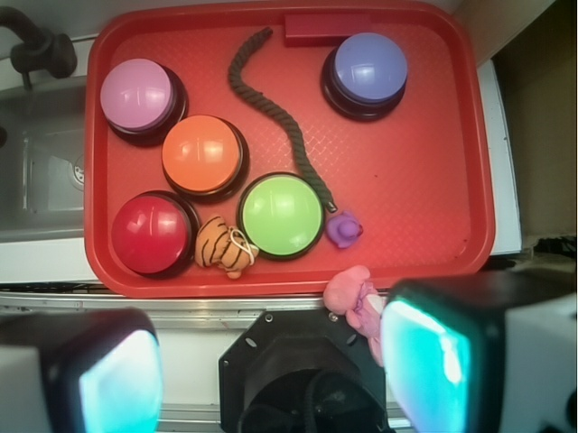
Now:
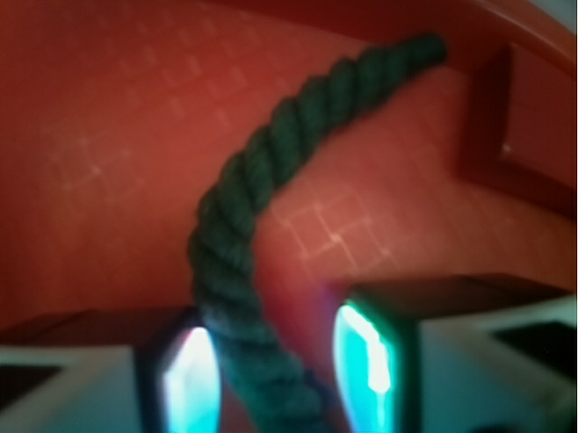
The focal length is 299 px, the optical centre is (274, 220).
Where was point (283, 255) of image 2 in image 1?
[254, 73]
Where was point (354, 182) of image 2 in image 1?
[264, 55]
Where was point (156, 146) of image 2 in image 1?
[221, 61]
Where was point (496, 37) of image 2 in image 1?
[284, 14]
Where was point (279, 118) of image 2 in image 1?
[244, 47]
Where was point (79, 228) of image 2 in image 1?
[210, 82]
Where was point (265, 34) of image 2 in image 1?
[235, 31]
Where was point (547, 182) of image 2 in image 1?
[299, 39]
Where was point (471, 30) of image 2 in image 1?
[278, 15]
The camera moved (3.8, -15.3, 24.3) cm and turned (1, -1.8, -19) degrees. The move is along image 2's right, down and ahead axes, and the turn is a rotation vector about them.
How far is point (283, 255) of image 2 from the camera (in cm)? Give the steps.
In image 1: (254, 73)
Lens distortion: small
Without the rotation = (254, 73) rotated by (-1, 1.8, 19) degrees = (311, 82)
Disparity in y = 82 - 255 = -173 px
Pixels from centre = 82 - 220 = -138 px
Depth = (focal length * move down - pixels from centre * move ahead) / disparity = (299 * (-15.3) - (-138) * 24.3) / (-173) = (-4574.7 - (-3353.4)) / (-173) = -1221.3 / (-173) = 7.1 cm
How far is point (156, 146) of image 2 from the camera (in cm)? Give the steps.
In image 1: (221, 61)
Lens distortion: small
Without the rotation = (221, 61) rotated by (-1, 1.8, 19) degrees = (284, 61)
Disparity in x = 284 - 156 = 128 px
Pixels from centre = 284 - 274 = 10 px
Depth = (focal length * move right - pixels from centre * move ahead) / disparity = (299 * 3.8 - 10 * 24.3) / 128 = (1136.2 - 243) / 128 = 893.2 / 128 = 7.0 cm
